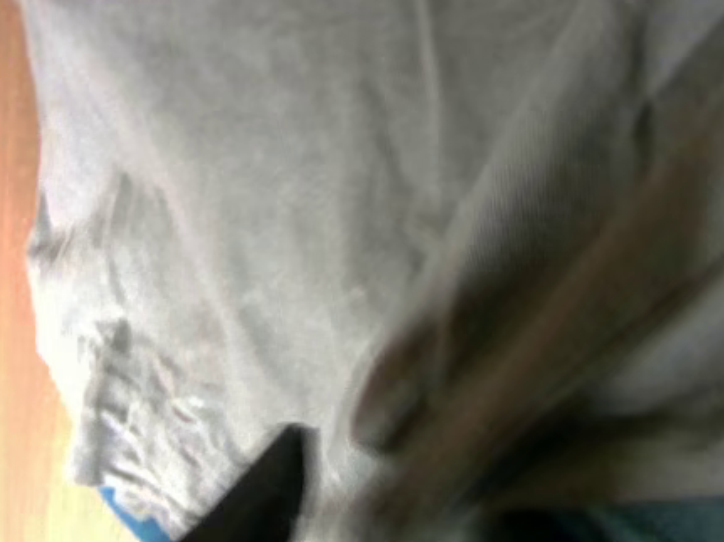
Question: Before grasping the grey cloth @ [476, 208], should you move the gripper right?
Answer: Yes

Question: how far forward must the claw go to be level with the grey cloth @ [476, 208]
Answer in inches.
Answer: 1.3 inches

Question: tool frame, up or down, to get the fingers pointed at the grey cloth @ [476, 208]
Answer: Up

